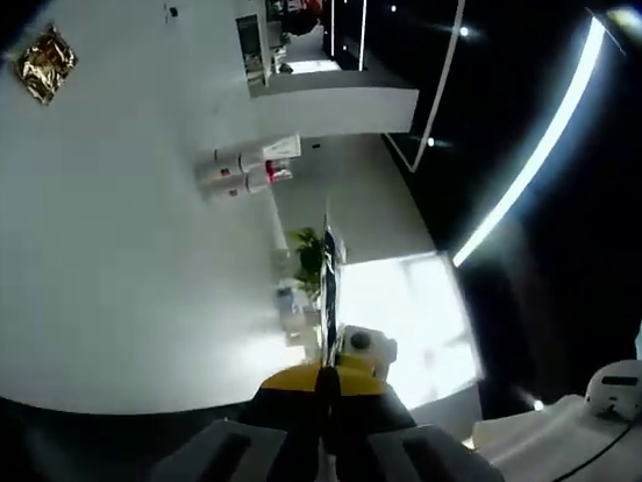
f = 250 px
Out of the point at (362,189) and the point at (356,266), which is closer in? the point at (356,266)
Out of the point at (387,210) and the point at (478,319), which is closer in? the point at (478,319)
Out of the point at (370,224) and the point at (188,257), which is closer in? the point at (188,257)
